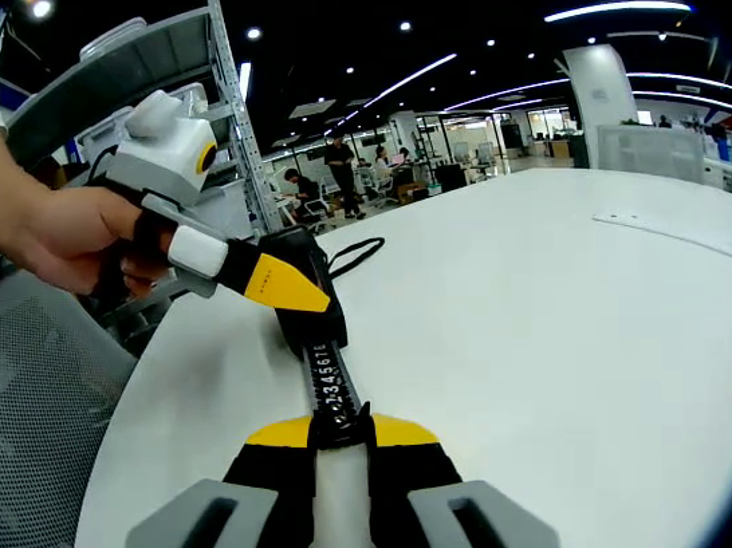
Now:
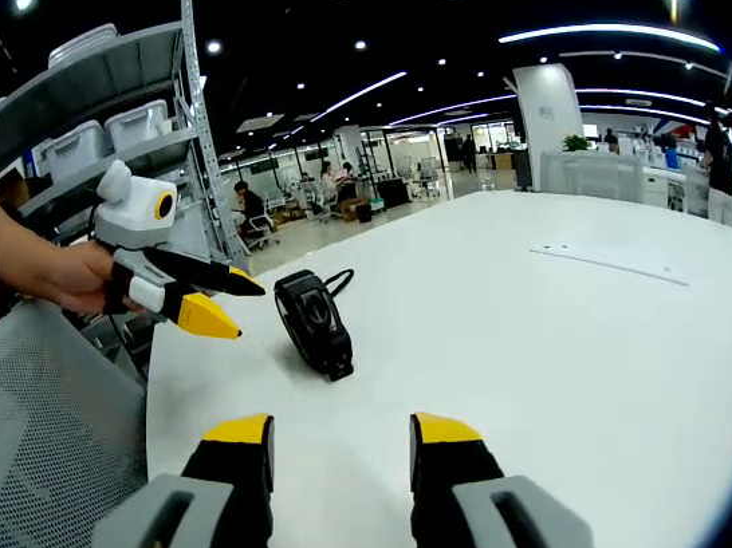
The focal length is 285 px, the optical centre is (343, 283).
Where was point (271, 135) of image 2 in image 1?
[325, 121]
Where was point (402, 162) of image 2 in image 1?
[459, 148]
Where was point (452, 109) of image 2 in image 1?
[506, 93]
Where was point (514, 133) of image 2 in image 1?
[569, 119]
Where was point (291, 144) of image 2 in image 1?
[347, 130]
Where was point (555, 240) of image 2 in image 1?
[613, 211]
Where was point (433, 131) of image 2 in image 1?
[490, 117]
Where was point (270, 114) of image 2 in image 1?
[321, 100]
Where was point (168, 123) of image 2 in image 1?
[203, 103]
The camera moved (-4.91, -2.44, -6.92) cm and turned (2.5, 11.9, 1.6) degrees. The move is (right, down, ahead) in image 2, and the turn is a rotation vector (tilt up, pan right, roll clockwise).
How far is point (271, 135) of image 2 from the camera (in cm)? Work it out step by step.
Match in image 1: (325, 121)
Lens distortion: too large to triangulate
Estimated depth ≈ 495.4 cm
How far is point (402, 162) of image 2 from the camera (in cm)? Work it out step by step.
Match in image 1: (459, 148)
Lens distortion: too large to triangulate
Estimated depth ≈ 511.0 cm
